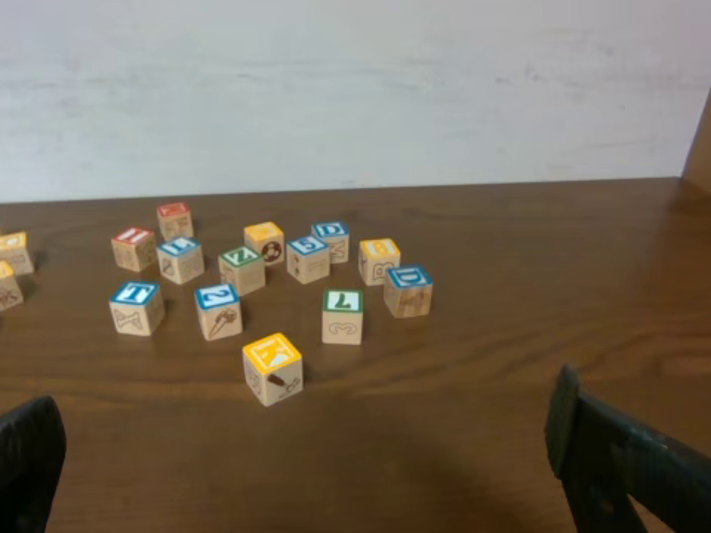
Prompt: If the image is turned a quarter turn counterclockwise, does the block seen at (270, 356) end up higher or lower than the umbrella-marked cube seen at (409, 286)?
Response: lower

Prompt: Would the block seen at (270, 356) have to shift left in the image to move horizontally toward the umbrella-marked cube seen at (409, 286)?
Response: no

